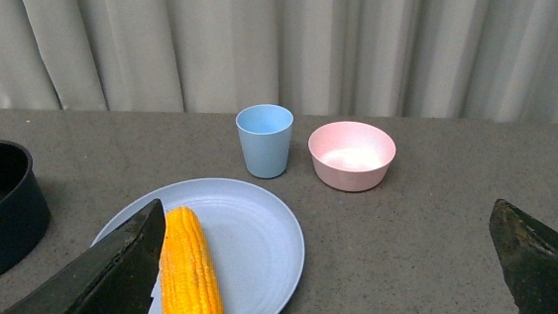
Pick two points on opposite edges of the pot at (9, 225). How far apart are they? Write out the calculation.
Physical size ≈ 14.7 cm
Edges: (10, 142), (10, 267)
Size in the image = 267 - 142 = 125 px
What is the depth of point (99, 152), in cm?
61.0
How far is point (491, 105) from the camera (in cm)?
70.8
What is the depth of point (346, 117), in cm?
71.8
